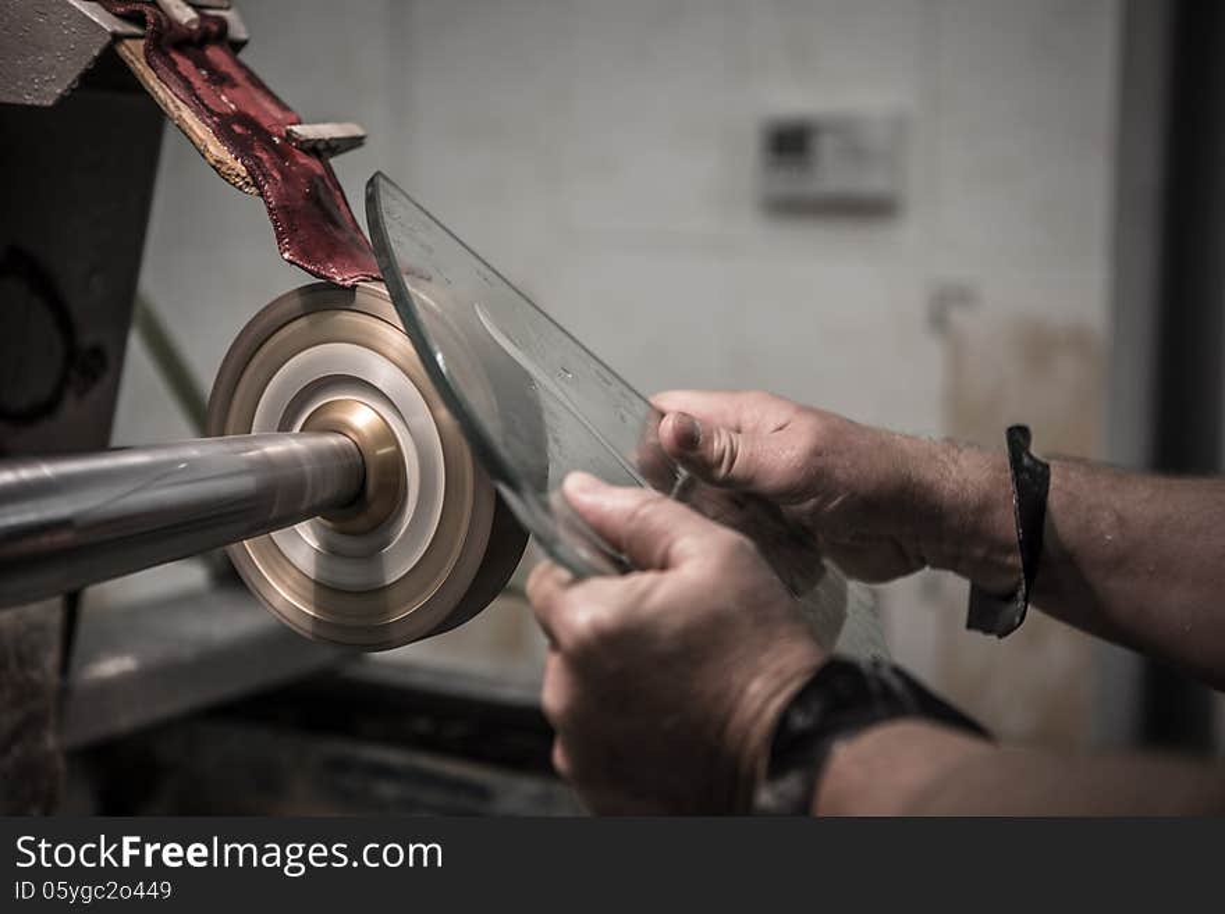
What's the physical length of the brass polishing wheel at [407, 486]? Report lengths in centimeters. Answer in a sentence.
Based on the photo, the length of the brass polishing wheel at [407, 486] is estimated at 14.7 cm.

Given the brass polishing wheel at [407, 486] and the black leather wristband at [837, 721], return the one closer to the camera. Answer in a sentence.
Of the black leather wristband at [837, 721] and the brass polishing wheel at [407, 486], the one nearer the lens is the black leather wristband.

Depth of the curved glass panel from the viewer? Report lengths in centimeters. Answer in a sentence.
From the lens, the curved glass panel is about 70.4 cm away.

